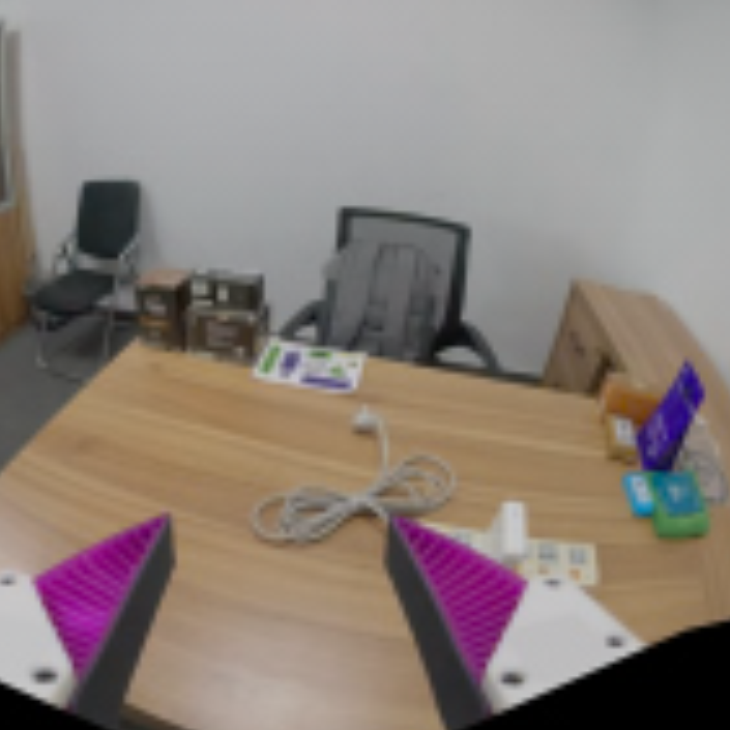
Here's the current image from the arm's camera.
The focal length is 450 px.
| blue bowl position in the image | can't see any blue bowl |
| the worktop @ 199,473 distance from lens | 24 inches |
